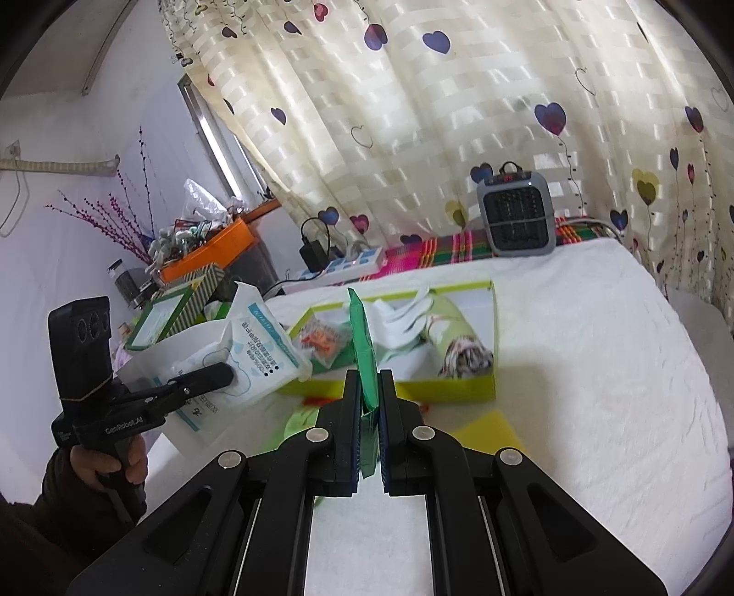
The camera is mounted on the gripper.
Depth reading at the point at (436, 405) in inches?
9.8 inches.
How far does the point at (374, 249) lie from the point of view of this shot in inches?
24.2 inches.
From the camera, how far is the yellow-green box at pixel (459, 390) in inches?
8.8 inches.
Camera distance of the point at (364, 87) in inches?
17.3 inches.
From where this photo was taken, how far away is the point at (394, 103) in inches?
17.6 inches.
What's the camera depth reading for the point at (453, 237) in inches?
22.1 inches.
